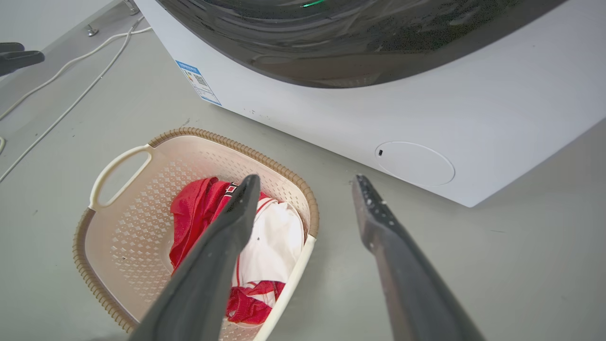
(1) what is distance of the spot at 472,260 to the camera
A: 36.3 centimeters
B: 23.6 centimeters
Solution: A
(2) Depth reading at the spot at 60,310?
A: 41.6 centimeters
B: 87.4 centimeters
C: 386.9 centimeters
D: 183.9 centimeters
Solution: A
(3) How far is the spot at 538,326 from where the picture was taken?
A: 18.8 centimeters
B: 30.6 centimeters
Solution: B
